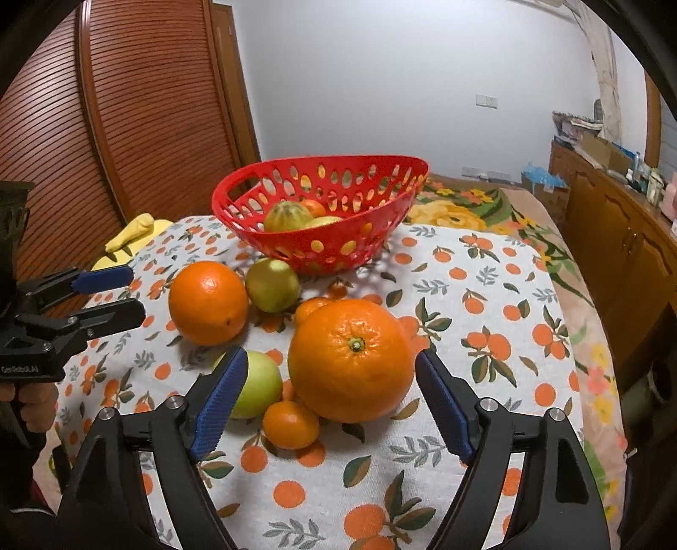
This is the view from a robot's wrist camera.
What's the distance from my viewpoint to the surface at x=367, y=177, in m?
About 0.348 meters from the camera.
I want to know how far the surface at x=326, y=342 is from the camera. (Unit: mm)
Somewhere near 125 millimeters.
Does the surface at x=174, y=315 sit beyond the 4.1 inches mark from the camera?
Yes
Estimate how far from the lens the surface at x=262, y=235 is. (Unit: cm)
Approximately 20.5 centimeters.
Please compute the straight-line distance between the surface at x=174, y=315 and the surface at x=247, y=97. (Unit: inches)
Estimated: 96.9 inches.
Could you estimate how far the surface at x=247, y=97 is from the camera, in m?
Roughly 1.859 meters from the viewpoint.
